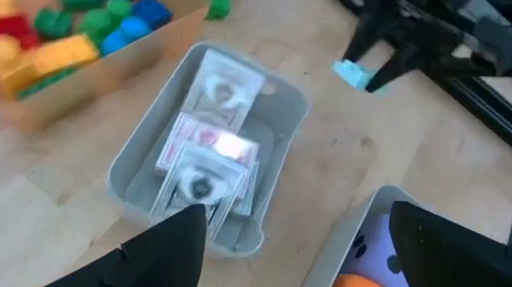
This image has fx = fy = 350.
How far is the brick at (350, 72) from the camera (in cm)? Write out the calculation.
True size ≈ 3.8 cm
Edges: (333, 65), (369, 81)
Size in the image = √((369 − 333)² + (81 − 65)²) = 39 px
Distance = focal length × true size / size in the image = 350 × 3.8 / 39 = 34.1 cm
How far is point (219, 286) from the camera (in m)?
0.341
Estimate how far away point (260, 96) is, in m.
0.399
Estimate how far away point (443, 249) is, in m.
0.079
